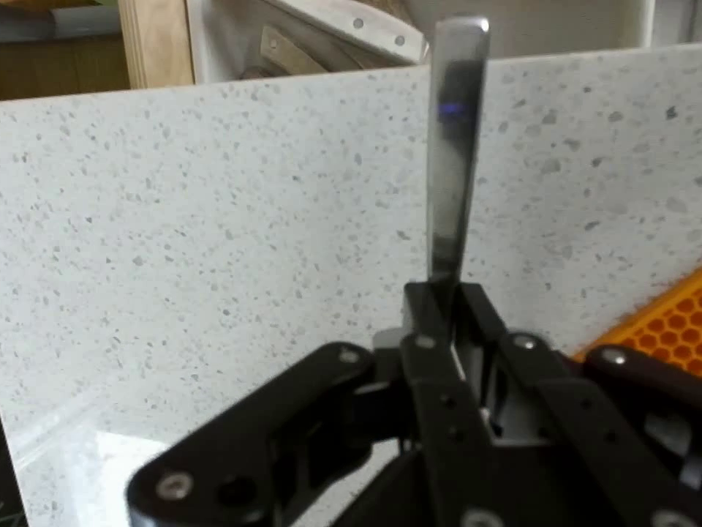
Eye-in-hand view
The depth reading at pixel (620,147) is 0.163 metres.
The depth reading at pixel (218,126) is 0.202 metres.
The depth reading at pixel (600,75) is 0.160 metres.
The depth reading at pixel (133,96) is 0.211 metres.
